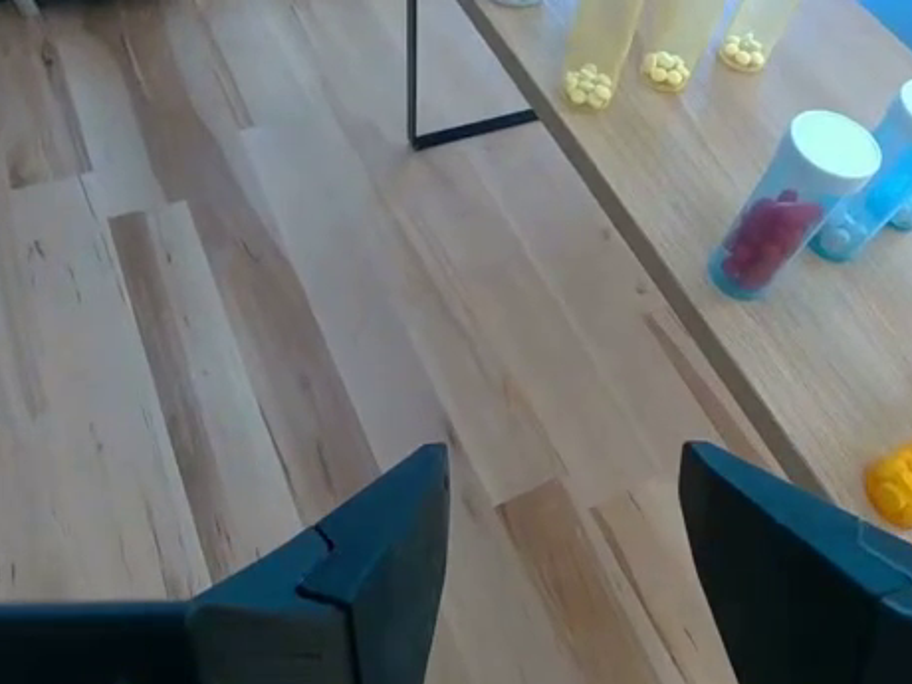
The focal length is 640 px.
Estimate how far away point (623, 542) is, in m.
0.324
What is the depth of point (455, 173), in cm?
42.9
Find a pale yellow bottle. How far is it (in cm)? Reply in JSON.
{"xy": [583, 76], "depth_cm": 25.6}
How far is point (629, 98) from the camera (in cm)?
26.6
